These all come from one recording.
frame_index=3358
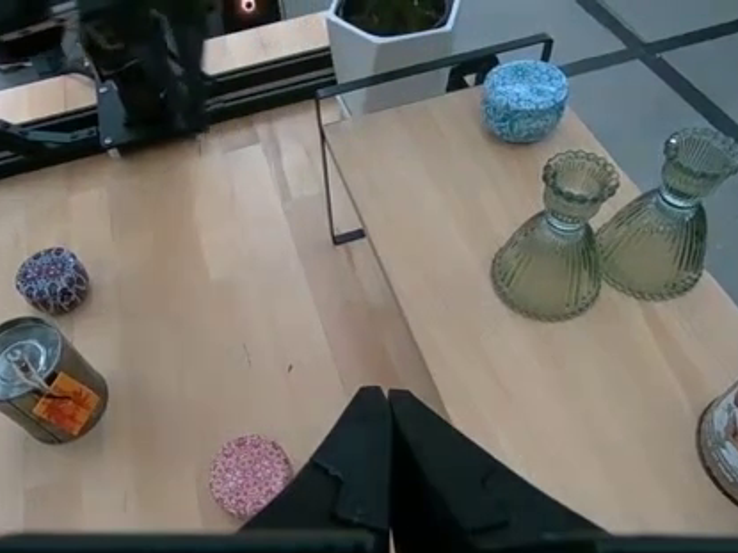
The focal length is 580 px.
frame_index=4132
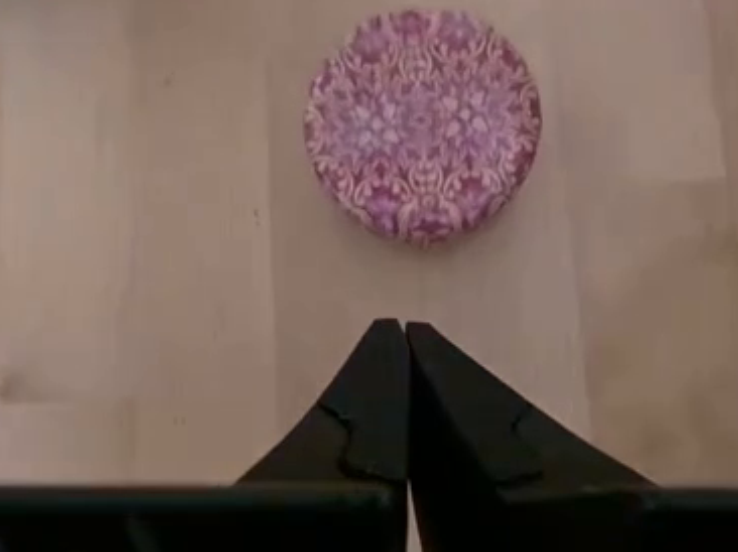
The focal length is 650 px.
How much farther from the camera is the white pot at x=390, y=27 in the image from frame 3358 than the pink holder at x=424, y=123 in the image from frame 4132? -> 40.5 centimeters
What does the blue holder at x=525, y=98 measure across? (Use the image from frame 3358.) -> about 5.9 centimeters
